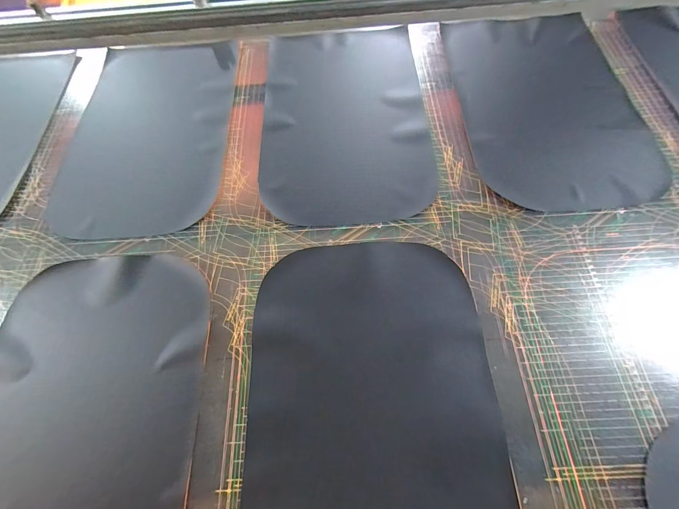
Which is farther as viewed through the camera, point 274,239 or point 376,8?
point 376,8

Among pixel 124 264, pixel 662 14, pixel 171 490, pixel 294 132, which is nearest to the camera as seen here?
pixel 171 490

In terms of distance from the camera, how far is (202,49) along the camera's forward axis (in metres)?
0.676

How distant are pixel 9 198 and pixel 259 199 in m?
0.462

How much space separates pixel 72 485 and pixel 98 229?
37.1 cm

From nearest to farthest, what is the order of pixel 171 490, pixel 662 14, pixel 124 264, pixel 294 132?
pixel 171 490
pixel 124 264
pixel 294 132
pixel 662 14

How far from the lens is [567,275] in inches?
17.23

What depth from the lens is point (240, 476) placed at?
365mm

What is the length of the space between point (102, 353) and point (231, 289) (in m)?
0.202

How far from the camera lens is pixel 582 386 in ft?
1.256

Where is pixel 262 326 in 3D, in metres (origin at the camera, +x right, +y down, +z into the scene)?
(-0.114, 0.108, 0.435)

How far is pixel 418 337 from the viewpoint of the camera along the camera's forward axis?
0.449 meters

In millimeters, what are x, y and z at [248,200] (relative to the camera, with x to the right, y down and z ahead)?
(-162, -96, 521)

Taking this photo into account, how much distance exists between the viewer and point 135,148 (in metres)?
0.565

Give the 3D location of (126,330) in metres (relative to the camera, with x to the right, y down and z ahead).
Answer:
(-0.321, 0.115, 0.441)

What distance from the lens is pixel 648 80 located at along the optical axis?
0.579 meters

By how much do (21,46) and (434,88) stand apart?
98.4 cm

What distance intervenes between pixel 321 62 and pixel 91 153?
1.632 feet

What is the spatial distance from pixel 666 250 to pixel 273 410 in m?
0.628

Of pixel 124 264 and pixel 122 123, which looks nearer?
pixel 124 264

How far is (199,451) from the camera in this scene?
1.238 feet

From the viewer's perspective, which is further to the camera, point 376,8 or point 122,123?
point 376,8

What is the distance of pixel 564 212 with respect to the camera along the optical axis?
0.481 m
